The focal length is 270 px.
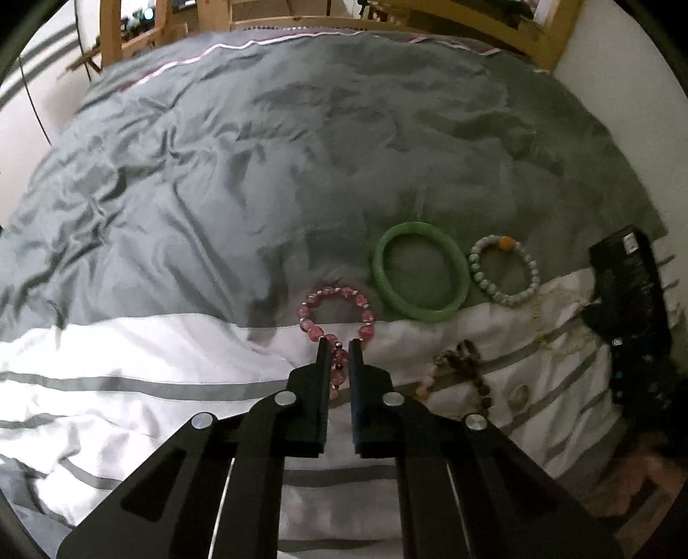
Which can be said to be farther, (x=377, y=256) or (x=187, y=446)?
(x=377, y=256)

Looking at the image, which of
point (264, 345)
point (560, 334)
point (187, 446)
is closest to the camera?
point (187, 446)

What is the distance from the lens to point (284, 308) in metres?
0.152

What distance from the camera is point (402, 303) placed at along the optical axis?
6.52 inches

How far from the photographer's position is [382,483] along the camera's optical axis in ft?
0.365

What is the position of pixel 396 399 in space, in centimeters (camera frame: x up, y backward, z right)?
(-3.5, -7.5, 1.7)

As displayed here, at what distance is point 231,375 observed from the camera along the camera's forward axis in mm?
127

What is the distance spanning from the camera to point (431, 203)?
199 mm

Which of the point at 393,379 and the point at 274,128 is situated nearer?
the point at 393,379

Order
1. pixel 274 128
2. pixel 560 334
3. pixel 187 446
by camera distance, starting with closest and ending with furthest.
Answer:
1. pixel 187 446
2. pixel 560 334
3. pixel 274 128

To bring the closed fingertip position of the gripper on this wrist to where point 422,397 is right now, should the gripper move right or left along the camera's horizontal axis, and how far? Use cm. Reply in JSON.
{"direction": "right", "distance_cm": 5.0}

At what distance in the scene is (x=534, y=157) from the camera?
0.839ft

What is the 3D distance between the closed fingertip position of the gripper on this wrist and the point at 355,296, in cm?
4.4

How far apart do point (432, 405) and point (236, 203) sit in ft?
0.618

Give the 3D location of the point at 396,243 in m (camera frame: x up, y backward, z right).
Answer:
(0.031, -0.187, 0.040)

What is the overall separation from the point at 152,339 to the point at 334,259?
0.413 feet

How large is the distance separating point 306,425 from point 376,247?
0.443 ft

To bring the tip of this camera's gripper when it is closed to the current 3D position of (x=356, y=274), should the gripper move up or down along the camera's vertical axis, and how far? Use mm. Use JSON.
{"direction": "up", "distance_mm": 42}

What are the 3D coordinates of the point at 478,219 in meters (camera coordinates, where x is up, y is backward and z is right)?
(0.057, -0.199, 0.117)

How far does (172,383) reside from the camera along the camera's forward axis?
0.396 feet

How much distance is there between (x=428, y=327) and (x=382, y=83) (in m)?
0.335

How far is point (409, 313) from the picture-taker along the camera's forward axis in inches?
6.53

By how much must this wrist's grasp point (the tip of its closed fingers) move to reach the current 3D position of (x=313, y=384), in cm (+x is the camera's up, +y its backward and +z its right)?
(0.1, 4.5, -0.9)

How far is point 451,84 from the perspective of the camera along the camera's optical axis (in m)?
0.288

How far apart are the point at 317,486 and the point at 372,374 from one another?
0.237 feet

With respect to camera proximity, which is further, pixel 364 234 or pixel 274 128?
pixel 274 128

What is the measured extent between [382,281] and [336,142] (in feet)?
0.466
